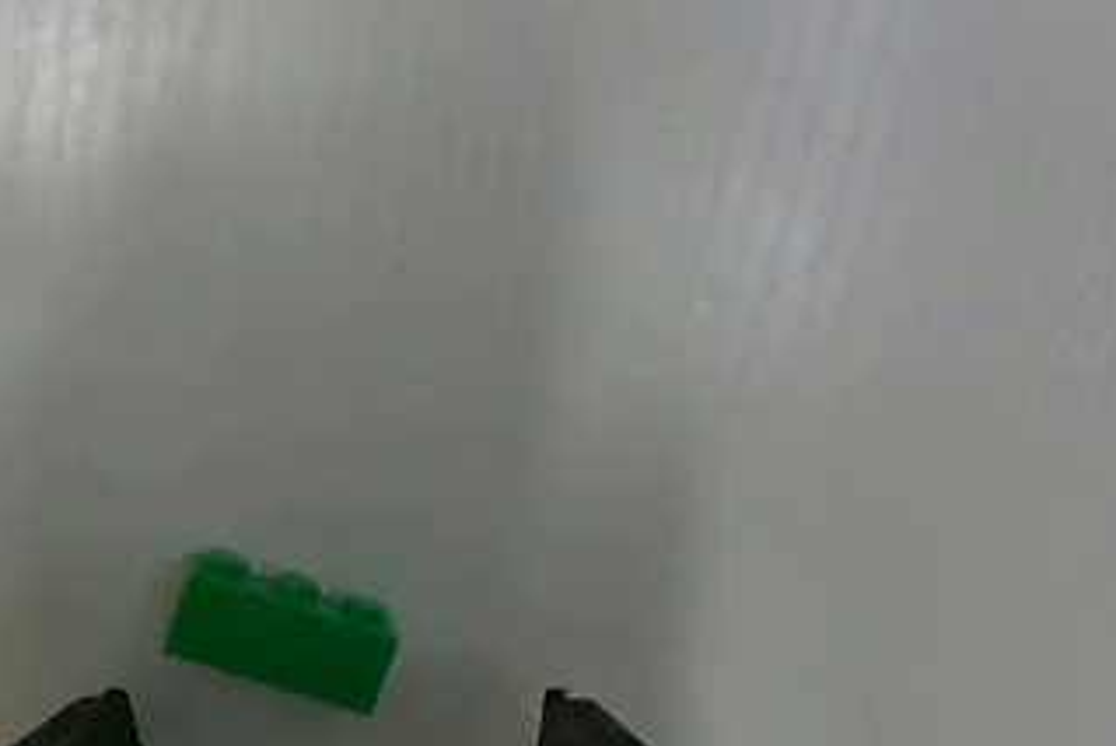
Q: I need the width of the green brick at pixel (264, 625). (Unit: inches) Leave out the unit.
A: 0.5
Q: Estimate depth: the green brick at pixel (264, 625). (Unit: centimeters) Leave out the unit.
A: 14.7
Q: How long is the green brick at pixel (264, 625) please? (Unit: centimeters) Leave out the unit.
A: 2.4
